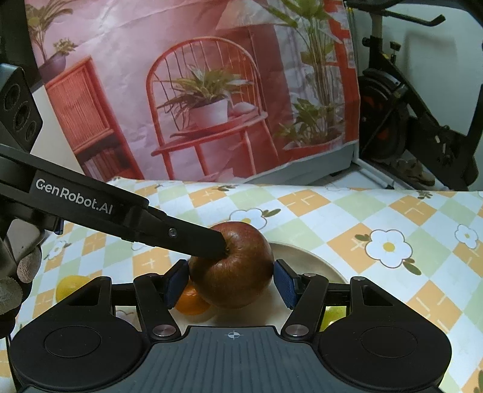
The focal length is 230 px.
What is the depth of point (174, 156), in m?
0.80
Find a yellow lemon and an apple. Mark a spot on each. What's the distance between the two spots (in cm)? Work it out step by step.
Yellow lemon: at (69, 284), depth ≈ 20.0 cm
Apple: at (232, 281), depth ≈ 13.2 cm
Offset in the image plane ≈ 19.1 cm
Depth offset = 20.0 - 13.2 = 6.8 cm
Distance = √(offset in the image plane² + depth offset²) = √(19.1² + 6.8²) = 20.3 cm
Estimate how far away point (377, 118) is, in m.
0.87
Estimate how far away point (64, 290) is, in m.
0.20
